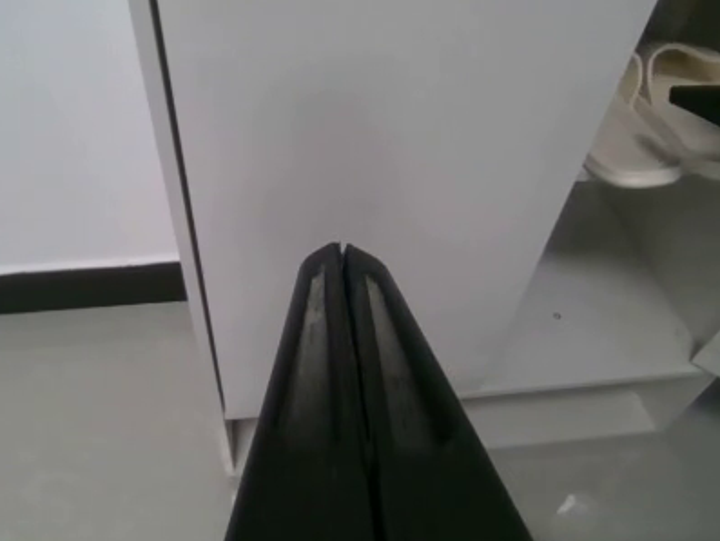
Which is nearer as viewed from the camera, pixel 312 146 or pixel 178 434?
pixel 312 146

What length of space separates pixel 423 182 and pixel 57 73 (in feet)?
1.04

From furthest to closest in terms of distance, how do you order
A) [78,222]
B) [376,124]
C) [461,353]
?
1. [78,222]
2. [461,353]
3. [376,124]

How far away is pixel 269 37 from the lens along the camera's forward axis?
22.4cm

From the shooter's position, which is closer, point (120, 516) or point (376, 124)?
point (376, 124)

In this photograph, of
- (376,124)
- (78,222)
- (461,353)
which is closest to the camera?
(376,124)

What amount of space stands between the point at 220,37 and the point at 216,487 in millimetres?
409

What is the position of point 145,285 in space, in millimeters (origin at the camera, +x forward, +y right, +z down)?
(585, -220, 15)

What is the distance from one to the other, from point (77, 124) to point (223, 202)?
0.26 meters

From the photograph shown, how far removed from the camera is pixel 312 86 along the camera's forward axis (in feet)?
0.80

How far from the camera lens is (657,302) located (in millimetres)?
534

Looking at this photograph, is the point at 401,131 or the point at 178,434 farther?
the point at 178,434

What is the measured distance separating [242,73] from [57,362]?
447mm

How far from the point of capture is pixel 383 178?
0.937 ft

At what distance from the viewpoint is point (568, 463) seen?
57.2 cm

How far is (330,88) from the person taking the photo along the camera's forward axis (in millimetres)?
245

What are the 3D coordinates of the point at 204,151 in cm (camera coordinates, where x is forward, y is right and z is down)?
(25.3, -6.9, -5.2)

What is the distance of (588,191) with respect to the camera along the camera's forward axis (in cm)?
60.6

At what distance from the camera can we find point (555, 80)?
0.872 ft

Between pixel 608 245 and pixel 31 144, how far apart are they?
513 mm

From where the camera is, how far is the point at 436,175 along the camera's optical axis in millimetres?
291

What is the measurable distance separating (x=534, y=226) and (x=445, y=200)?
2.30 inches

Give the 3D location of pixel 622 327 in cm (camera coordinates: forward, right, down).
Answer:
(51.9, 21.8, 4.8)
